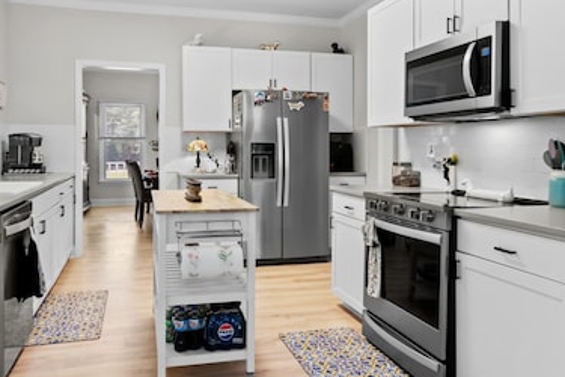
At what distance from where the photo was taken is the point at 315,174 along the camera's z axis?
5.03 metres

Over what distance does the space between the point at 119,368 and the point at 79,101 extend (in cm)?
342

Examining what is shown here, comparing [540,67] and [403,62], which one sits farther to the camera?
[403,62]

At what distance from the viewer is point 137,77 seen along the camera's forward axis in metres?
9.28

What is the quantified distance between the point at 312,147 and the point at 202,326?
112 inches

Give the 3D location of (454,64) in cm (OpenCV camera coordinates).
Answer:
(92, -67, 259)

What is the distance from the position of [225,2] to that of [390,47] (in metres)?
2.46

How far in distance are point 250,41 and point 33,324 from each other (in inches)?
152

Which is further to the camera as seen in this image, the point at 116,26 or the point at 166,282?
the point at 116,26

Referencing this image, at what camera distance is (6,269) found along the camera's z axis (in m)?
2.33

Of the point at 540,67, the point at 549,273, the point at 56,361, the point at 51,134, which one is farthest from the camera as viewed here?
the point at 51,134

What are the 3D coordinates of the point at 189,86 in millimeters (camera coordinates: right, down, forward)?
(-1029, -1119, 5141)

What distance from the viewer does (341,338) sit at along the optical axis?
3033 mm

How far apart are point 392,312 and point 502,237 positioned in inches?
35.2

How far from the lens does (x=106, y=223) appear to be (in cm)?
724

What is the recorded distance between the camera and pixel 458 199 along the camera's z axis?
2649 mm

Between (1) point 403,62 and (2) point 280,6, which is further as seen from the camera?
(2) point 280,6

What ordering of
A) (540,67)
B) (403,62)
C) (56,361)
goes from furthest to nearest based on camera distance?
1. (403,62)
2. (56,361)
3. (540,67)

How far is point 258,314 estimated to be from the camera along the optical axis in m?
3.49

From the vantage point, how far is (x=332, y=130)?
5576mm

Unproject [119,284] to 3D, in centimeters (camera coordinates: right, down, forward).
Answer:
(-140, 81, 413)

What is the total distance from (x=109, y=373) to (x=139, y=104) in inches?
300

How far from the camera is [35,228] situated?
304 cm
